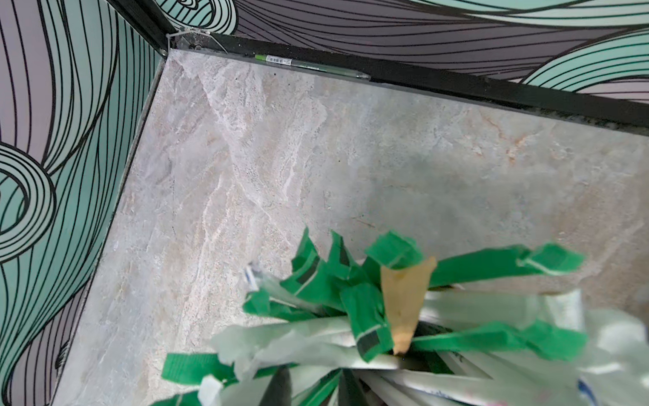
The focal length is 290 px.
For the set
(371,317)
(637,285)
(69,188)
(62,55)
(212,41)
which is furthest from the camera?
(212,41)

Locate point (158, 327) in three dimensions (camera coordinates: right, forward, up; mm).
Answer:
(-186, 307, -131)

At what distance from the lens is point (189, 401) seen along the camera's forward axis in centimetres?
8.3

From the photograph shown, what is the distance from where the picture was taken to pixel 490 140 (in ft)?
0.96

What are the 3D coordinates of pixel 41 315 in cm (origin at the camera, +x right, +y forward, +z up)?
(-33.8, 32.1, -12.5)

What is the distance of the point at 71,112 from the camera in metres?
0.31

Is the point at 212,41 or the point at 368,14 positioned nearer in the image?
the point at 368,14

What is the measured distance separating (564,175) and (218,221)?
347mm

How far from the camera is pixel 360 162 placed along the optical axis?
0.31 meters

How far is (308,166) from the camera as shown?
314mm

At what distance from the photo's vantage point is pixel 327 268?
0.09 metres

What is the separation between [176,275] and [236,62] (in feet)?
0.81

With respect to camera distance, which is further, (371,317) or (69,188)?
(69,188)

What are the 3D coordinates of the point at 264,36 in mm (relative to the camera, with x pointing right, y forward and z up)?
(-75, 354, 189)

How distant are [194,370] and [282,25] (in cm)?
33.8

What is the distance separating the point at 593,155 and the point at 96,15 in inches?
20.49

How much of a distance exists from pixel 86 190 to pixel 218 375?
0.37 metres

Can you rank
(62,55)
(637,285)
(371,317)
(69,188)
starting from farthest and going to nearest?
(69,188), (62,55), (637,285), (371,317)

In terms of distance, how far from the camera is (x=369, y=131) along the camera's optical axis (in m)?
0.31

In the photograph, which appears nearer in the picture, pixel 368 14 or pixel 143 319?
pixel 368 14

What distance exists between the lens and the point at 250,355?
0.09 m

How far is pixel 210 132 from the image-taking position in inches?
13.30

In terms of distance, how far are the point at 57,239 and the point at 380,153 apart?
382 millimetres
